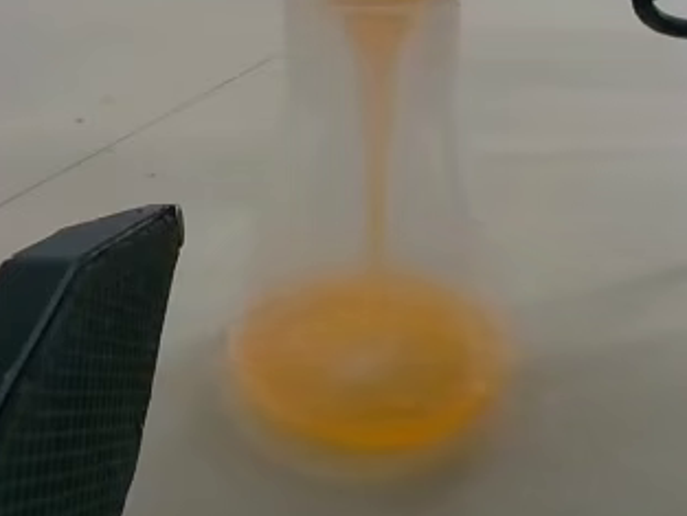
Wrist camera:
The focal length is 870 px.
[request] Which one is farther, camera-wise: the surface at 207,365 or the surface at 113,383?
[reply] The surface at 207,365.
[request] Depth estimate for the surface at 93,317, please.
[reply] 7.7 cm.
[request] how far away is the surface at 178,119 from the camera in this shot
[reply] 43.0 cm.
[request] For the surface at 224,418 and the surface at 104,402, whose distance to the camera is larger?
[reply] The surface at 224,418.
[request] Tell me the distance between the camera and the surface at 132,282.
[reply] 8.7 cm.
